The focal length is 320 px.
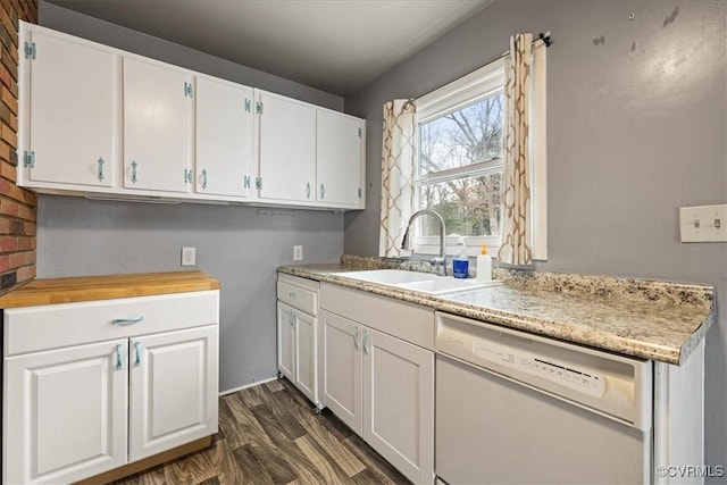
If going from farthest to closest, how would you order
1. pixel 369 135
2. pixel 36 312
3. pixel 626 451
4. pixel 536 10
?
pixel 369 135, pixel 536 10, pixel 36 312, pixel 626 451

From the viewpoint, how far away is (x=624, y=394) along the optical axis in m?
0.74

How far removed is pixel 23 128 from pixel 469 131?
7.26 feet

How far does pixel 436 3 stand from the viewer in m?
1.69

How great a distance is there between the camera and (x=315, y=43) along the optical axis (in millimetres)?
2057

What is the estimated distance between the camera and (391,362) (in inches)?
55.8

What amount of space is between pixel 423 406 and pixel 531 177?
112cm

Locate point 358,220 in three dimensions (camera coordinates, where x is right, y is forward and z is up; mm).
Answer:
(-43, 2660, 180)

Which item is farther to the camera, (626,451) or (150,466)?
(150,466)

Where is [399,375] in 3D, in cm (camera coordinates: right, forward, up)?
(15, 138, -57)

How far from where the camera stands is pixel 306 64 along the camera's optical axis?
231cm

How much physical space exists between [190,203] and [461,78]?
1.86m

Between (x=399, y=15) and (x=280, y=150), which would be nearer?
(x=399, y=15)

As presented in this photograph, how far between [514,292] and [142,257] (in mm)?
2084

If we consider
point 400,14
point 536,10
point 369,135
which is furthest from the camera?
point 369,135

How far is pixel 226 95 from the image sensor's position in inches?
75.8

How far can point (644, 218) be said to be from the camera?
116cm

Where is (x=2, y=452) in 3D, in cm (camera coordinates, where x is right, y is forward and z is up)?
(-136, 121, -80)

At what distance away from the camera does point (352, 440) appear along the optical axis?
1736 millimetres

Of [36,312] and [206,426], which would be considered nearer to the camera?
[36,312]

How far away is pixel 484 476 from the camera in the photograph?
1.06 metres

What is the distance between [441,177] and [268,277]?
1.46 m

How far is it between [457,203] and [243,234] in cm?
151
